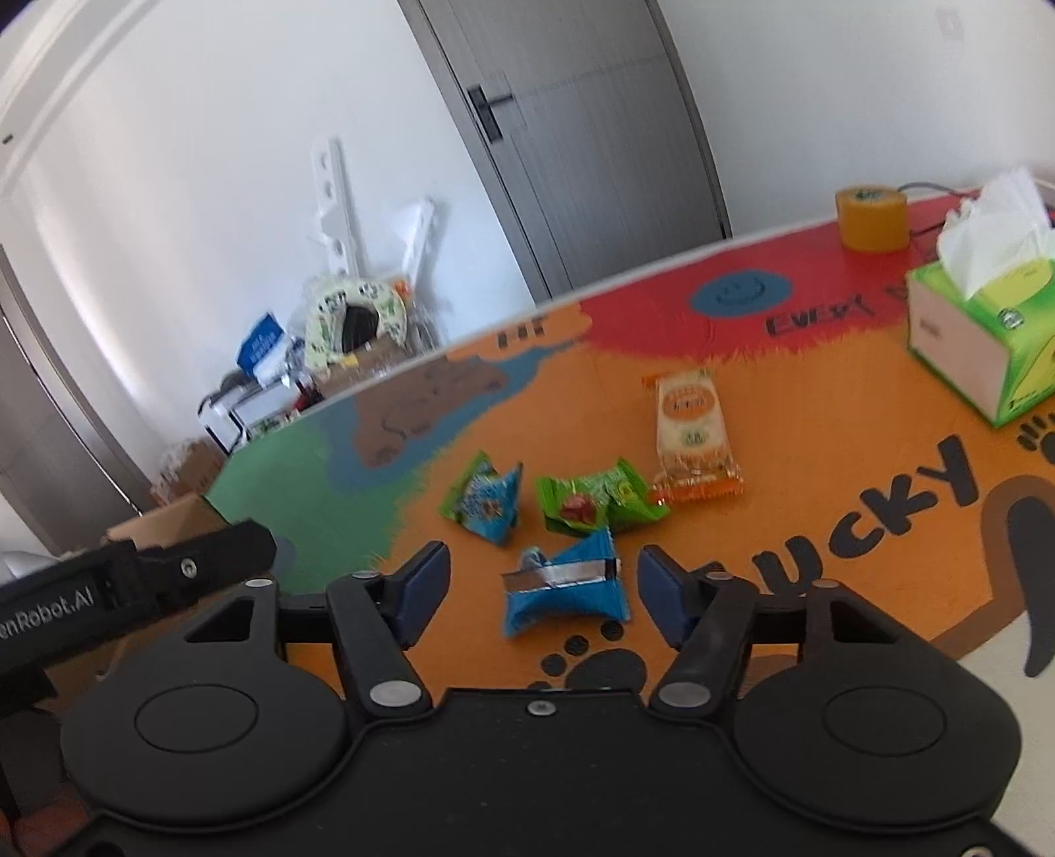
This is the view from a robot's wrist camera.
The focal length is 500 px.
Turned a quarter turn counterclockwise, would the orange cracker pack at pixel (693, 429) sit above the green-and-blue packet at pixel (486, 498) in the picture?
Yes
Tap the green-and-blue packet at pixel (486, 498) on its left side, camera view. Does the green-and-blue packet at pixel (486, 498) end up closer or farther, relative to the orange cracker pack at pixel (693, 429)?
Closer
